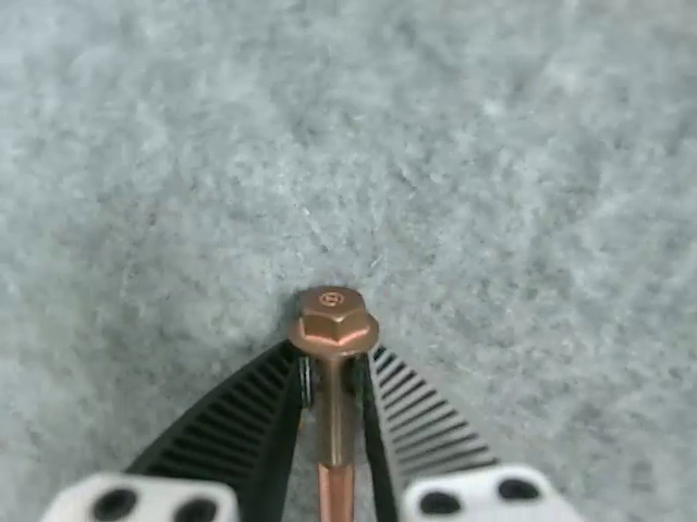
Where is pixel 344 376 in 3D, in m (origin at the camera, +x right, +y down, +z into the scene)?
(-0.001, 0.027, 0.115)

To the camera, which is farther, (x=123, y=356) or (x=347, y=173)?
(x=123, y=356)

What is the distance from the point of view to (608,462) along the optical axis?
11.7 centimetres

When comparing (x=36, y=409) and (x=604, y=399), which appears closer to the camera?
(x=604, y=399)

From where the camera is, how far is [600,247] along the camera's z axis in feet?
0.326

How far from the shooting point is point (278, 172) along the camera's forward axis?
11.0 centimetres

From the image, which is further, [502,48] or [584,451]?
[584,451]

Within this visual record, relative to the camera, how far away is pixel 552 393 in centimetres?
11.3

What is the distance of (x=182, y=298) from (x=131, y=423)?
50mm

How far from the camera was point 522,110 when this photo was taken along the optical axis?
94 mm

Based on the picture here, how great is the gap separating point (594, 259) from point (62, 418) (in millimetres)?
160

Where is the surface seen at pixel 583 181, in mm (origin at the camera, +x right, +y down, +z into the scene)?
(45, -15, 96)

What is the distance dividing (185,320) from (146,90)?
0.058 meters

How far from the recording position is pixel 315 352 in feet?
0.364

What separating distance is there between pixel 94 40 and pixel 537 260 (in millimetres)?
107

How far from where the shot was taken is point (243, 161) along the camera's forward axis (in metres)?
0.111

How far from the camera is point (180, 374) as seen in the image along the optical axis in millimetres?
138

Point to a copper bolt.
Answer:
(334, 327)
